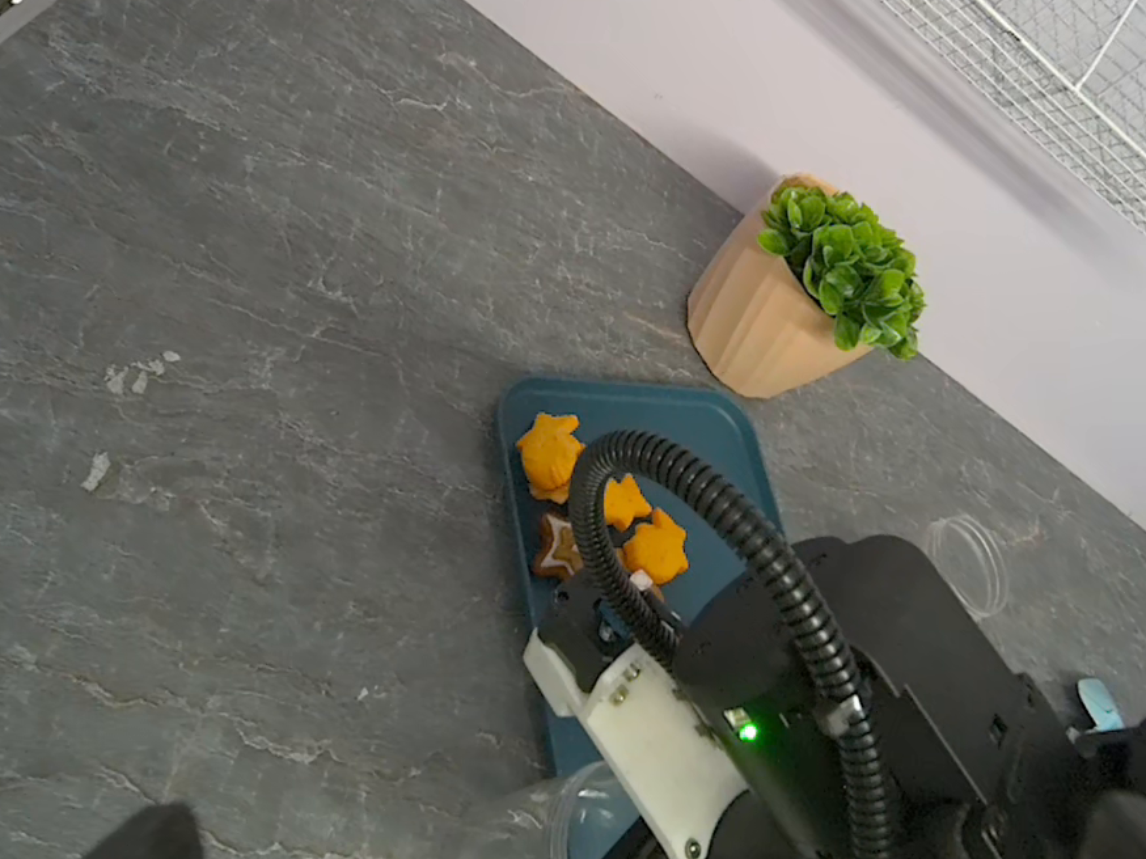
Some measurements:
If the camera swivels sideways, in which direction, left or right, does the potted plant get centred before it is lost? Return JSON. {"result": "right"}
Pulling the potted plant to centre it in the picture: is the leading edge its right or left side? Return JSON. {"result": "left"}
